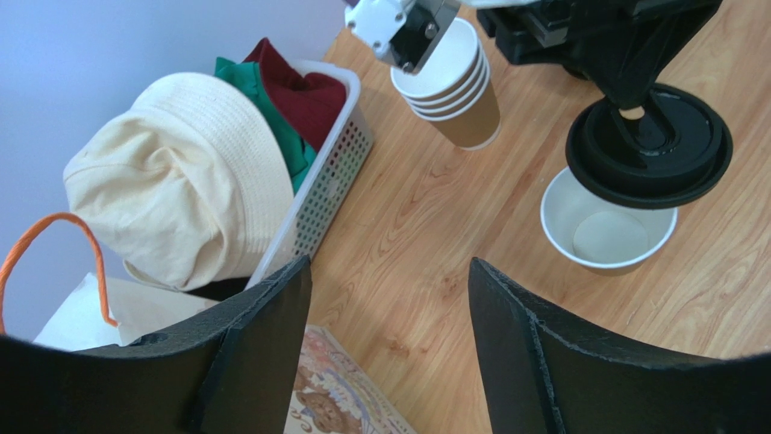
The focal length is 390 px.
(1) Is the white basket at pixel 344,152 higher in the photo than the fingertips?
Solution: Yes.
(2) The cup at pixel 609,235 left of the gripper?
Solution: no
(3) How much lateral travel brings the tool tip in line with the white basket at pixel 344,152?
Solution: For the white basket: 59 mm to the left.
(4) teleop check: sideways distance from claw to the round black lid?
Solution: Roughly 152 mm to the right for the round black lid.
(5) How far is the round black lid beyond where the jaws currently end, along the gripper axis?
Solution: I'd say 93 mm.
